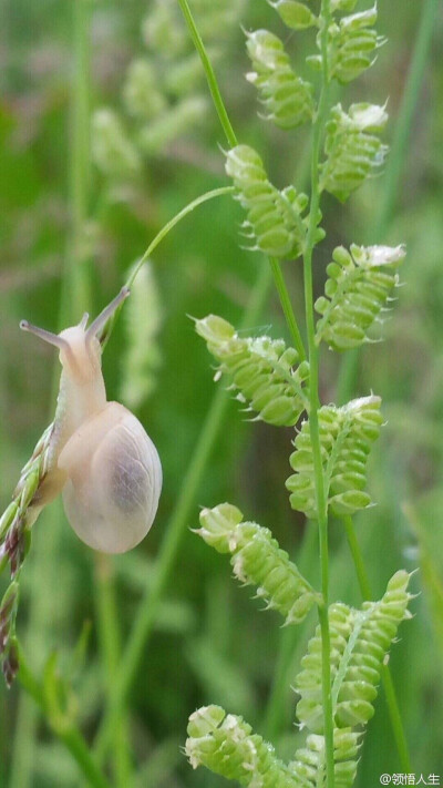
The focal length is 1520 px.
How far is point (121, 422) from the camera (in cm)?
17.7
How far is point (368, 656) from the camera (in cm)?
14.5
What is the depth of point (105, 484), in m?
0.17
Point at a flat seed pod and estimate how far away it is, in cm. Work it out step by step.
Pixel: (336, 457)
Edges: (308, 517), (364, 397)
Size in the image = √((364 - 308)² + (517 - 397)²) = 132 px
Real size ≈ 1.2 cm
Depth = focal length · real size / size in the image = 1520 · 1.2 / 132 = 13.8 cm
